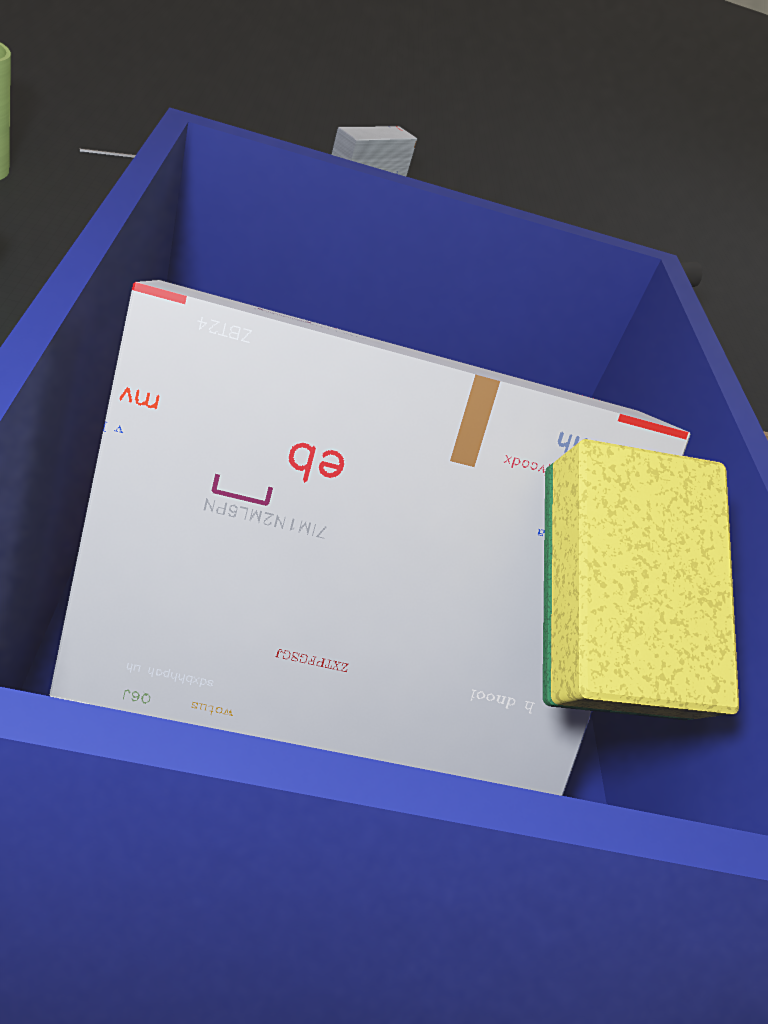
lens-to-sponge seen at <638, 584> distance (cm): 30.5
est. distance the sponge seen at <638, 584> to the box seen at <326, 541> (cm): 11.4
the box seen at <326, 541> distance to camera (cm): 34.5
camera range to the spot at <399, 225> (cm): 52.1
